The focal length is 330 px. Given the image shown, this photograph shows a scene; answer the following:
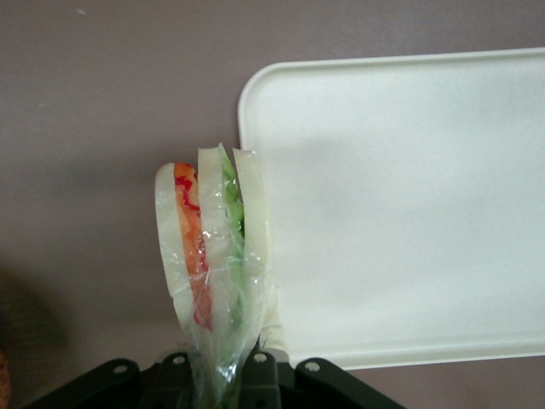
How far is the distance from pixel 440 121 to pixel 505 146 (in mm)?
59

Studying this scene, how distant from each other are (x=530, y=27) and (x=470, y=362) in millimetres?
295

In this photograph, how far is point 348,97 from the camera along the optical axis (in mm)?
250

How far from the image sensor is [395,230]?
280 mm

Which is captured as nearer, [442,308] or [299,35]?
[299,35]

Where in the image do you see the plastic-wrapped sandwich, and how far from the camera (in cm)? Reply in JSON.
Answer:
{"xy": [213, 247], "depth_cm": 13.9}

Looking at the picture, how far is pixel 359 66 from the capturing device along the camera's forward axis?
244mm

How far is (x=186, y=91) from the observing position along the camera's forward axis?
0.247 meters

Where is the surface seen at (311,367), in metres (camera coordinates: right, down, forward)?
(0.012, 0.054, 0.112)

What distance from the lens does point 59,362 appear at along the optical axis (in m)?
0.308

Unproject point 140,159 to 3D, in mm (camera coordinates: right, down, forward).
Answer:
(-106, -39, 260)

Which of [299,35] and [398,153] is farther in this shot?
[398,153]

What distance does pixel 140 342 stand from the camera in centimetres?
30.6

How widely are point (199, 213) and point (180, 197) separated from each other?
1.2 centimetres

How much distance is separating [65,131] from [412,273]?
0.309 meters

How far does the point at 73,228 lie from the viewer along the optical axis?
27.3 centimetres

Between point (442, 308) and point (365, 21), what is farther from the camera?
point (442, 308)

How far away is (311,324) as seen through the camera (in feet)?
0.992
